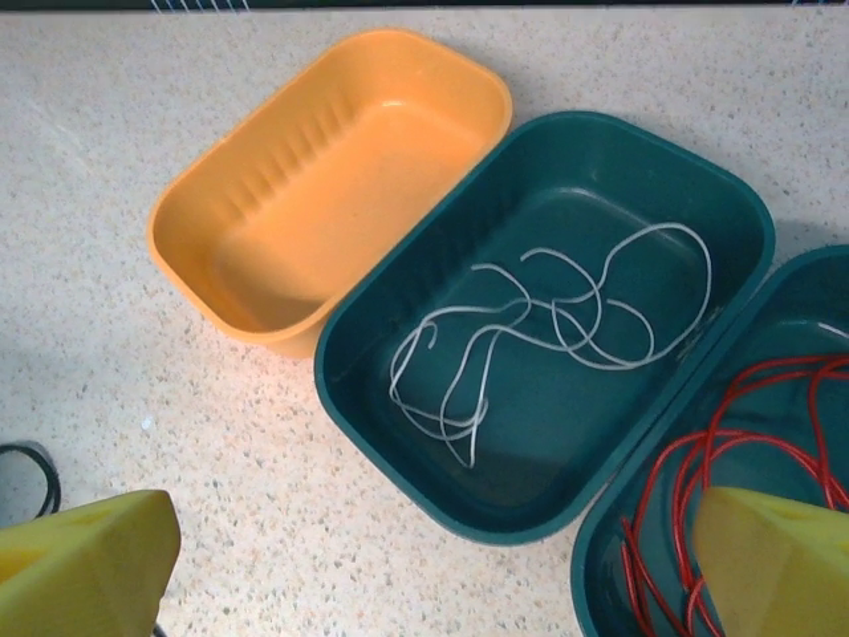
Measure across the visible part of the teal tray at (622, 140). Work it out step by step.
Real size ≈ 24.4 cm
Edge pixels: (396, 483), (683, 148)
Apparent size = √((683 - 396)² + (483 - 148)²) = 441 px
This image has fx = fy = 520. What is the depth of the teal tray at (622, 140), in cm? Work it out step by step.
Depth = focal length · real size / apparent size = 520 · 24.4 / 441 = 28.8 cm
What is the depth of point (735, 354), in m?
0.30
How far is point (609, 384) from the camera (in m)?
0.31
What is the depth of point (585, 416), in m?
0.31
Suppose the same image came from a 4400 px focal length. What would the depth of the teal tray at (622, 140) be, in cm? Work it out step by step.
Depth = focal length · real size / apparent size = 4400 · 24.4 / 441 = 243.4 cm
